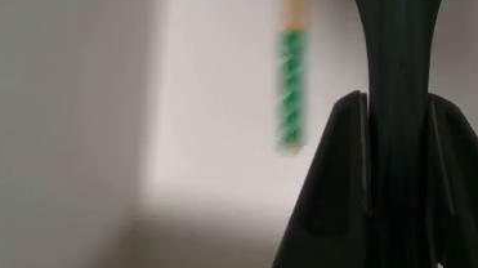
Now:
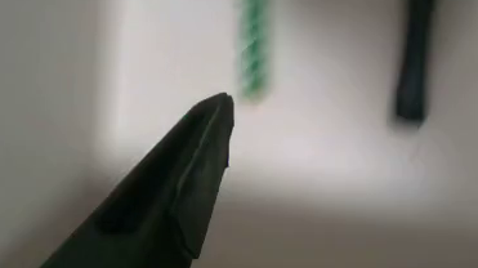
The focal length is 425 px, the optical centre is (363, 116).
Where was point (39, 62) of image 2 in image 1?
[91, 118]
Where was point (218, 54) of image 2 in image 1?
[256, 104]
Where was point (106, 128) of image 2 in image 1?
[149, 173]
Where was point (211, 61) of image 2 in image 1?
[250, 110]
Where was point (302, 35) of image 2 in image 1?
[338, 86]
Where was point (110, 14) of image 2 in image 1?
[155, 66]
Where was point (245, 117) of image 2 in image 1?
[282, 166]
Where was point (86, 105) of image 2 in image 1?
[132, 153]
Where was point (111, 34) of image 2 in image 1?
[156, 84]
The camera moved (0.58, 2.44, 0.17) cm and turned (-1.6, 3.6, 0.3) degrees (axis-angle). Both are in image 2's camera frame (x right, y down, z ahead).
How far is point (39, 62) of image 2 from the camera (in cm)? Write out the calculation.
In image 1: (91, 118)
Lens distortion: small
With the camera's turn undone = (91, 118) rotated by (1.6, -3.6, -0.3) degrees = (52, 108)
Parallax in y = 108 - 62 = 46 px
Pixels from centre = 108 - 116 = -8 px
Depth = (focal length * move down - pixels from centre * move ahead) / parallax = (425 * 2.44 - (-8) * 0.17) / 46 = (1037 - (-1.36)) / 46 = 1038.36 / 46 = 22.6 cm
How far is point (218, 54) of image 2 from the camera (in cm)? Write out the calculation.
In image 1: (256, 104)
Lens distortion: small
With the camera's turn undone = (256, 104) rotated by (1.6, -3.6, -0.3) degrees = (227, 92)
Parallax in y = 92 - 54 = 38 px
Pixels from centre = 92 - 116 = -24 px
Depth = (focal length * move down - pixels from centre * move ahead) / parallax = (425 * 2.44 - (-24) * 0.17) / 38 = (1037 - (-4.08)) / 38 = 1041.08 / 38 = 27.4 cm
